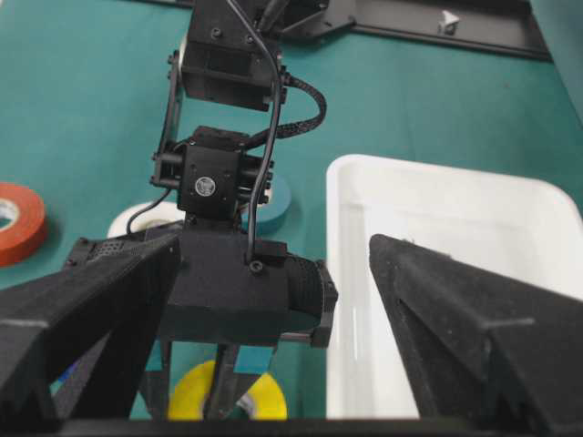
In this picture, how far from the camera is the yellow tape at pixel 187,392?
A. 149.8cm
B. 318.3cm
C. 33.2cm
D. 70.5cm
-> C
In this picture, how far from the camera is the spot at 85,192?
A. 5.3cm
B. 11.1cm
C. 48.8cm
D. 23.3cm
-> C
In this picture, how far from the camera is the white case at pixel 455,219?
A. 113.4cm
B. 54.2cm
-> B
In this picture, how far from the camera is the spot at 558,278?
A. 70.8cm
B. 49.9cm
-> B
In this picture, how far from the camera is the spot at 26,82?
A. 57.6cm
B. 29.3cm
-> A
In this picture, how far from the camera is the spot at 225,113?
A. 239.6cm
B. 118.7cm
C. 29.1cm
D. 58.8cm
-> D
